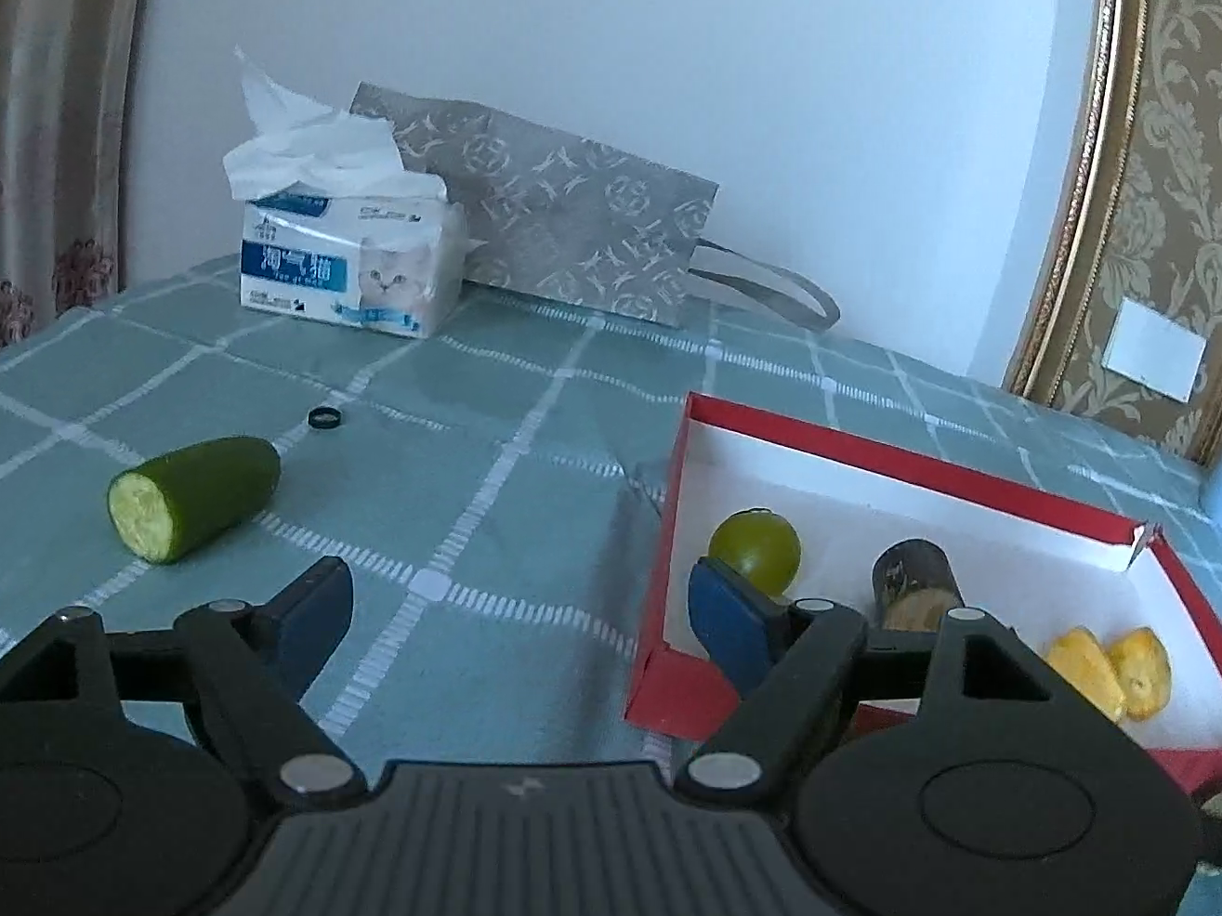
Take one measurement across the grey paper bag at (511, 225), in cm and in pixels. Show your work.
Actual span ≈ 12.6 cm
Edges: (494, 285), (540, 125)
Span in the image = √((540 - 494)² + (285 - 125)²) = 166 px
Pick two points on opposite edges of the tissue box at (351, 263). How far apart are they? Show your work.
Actual span ≈ 7.9 cm
Edges: (346, 325), (357, 197)
Span in the image = √((357 - 346)² + (325 - 197)²) = 128 px
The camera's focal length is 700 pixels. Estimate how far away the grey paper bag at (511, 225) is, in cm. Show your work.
Distance = focal length × actual span / span in the image = 700 × 12.6 / 166 = 53.1 cm
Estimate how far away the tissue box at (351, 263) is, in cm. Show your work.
Distance = focal length × actual span / span in the image = 700 × 7.9 / 128 = 43.2 cm
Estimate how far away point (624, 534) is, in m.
0.276
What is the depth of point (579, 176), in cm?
49.5
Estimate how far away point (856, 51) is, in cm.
64.8
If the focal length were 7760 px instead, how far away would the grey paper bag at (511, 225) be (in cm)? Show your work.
Distance = focal length × actual span / span in the image = 7760 × 12.6 / 166 = 589.0 cm
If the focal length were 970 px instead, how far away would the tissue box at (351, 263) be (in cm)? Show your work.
Distance = focal length × actual span / span in the image = 970 × 7.9 / 128 = 59.9 cm
